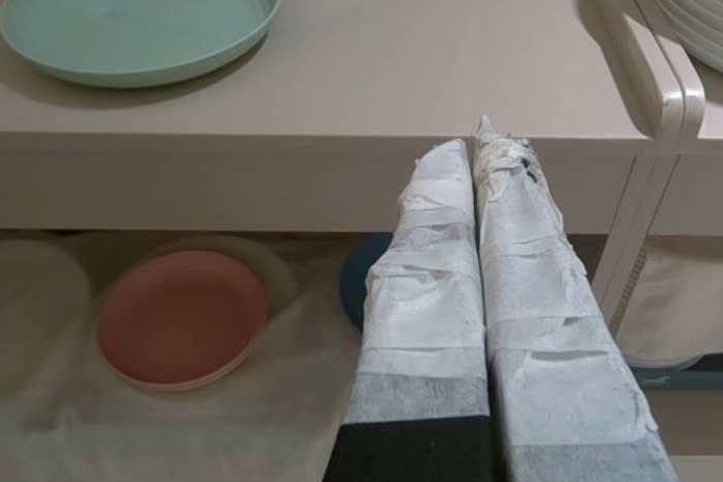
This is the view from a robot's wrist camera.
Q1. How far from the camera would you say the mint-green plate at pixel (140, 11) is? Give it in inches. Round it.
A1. About 20 in.

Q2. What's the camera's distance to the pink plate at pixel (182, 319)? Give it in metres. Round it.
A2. About 0.79 m.

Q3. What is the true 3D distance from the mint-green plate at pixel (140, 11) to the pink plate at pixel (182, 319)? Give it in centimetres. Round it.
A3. About 41 cm.

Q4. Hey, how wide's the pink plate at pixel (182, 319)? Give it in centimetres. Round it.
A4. About 20 cm.

